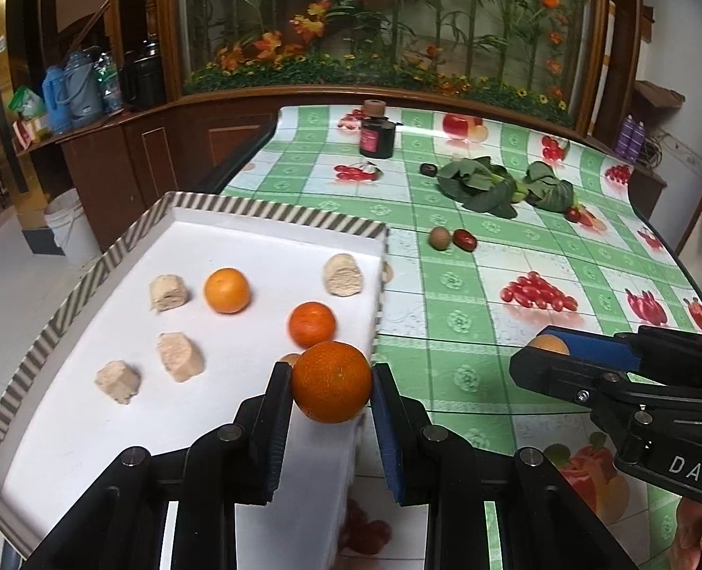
Find the distance between the point at (x=357, y=356) and the camera.
Options: 11.6 centimetres | 22.1 centimetres
11.6 centimetres
Taking depth into account, what's the distance between the point at (x=533, y=260) and the point at (x=357, y=356)?
Options: 175.8 centimetres | 29.5 centimetres | 96.9 centimetres | 53.4 centimetres
29.5 centimetres
Say whether the point at (x=425, y=100) sits closer to the lens than the point at (x=491, y=286) does.
Options: Yes | No
No
Does the point at (x=82, y=230) lie beyond 80 centimetres of the camera?
Options: No | Yes
Yes
Which of the point at (x=464, y=96) and the point at (x=533, y=260) is at the greater distance from the camera?
Options: the point at (x=533, y=260) | the point at (x=464, y=96)
the point at (x=464, y=96)
